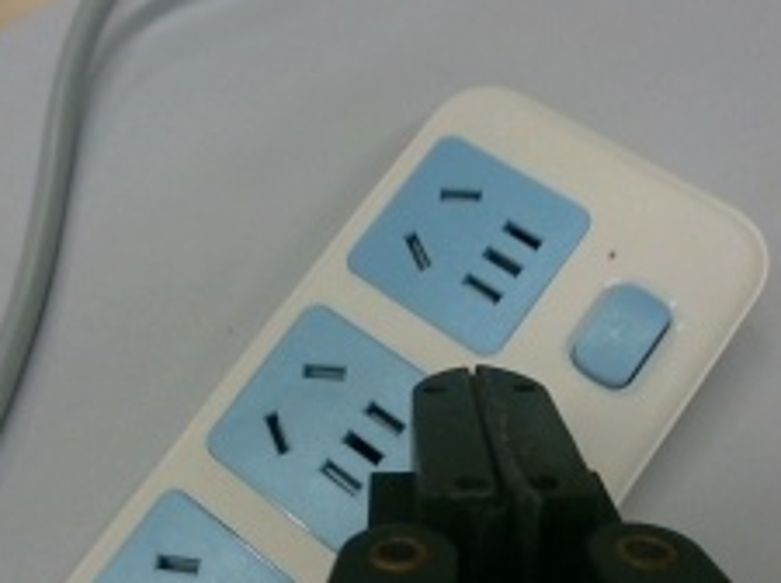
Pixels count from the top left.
Input: Teleop here, how wide is the blue switch at (x=619, y=334) so I can set the jaws, in meters? Return JSON.
Output: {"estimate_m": 0.012}
Input: What does the blue switch at (x=619, y=334) measure lengthwise, in meters? Return JSON.
Output: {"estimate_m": 0.018}
Input: Depth to the cream power strip at (x=647, y=223), please. Use meters. Return JSON.
Output: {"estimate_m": 0.136}
Input: Estimate depth: the blue switch at (x=619, y=334). Use meters. Return JSON.
Output: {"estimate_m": 0.130}
